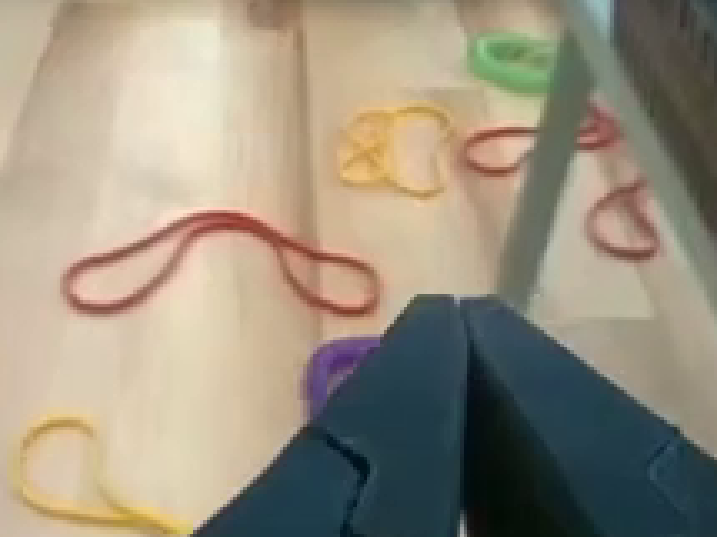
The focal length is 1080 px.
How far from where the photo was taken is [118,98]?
0.531 m

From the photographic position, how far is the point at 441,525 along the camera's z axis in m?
0.065

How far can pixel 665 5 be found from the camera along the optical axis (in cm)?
21.7

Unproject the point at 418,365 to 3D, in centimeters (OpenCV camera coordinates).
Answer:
(0.5, 0.8, 8.8)

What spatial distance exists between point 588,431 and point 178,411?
0.314 meters

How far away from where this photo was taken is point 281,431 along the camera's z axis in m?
0.374

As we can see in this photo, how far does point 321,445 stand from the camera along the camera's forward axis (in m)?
0.074

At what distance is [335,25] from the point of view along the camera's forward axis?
607 mm

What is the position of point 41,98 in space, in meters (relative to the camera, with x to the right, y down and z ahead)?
(-0.155, -0.084, 0.526)

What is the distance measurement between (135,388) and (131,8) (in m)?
0.295

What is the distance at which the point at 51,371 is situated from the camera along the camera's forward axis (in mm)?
389

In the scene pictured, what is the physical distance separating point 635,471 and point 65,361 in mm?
345

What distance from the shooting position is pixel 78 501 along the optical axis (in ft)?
1.139

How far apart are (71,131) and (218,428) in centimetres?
19.6

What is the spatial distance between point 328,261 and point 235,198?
5.8 centimetres

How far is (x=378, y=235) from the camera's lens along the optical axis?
46.1 cm

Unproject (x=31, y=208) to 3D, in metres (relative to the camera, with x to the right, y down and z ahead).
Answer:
(-0.138, -0.026, 0.458)

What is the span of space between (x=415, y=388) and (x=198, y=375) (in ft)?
1.035
